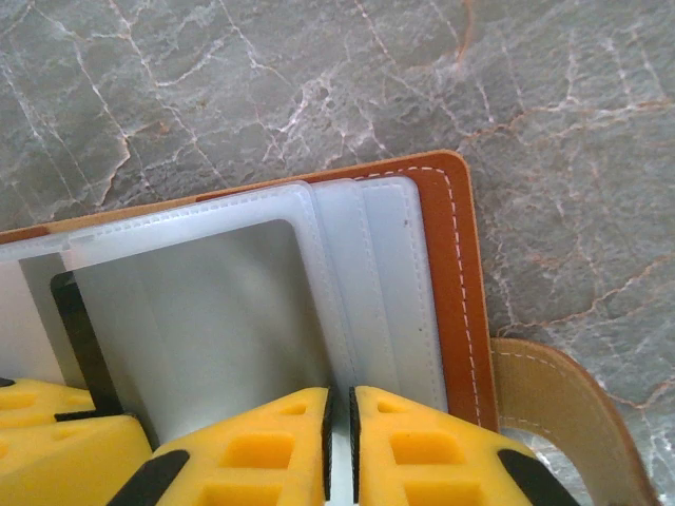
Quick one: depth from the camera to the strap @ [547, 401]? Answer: 8.6cm
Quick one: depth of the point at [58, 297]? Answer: 9.8cm
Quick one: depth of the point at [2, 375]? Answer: 10.8cm
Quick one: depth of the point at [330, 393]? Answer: 8.6cm
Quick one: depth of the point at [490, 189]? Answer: 8.1cm
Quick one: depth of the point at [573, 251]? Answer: 8.1cm
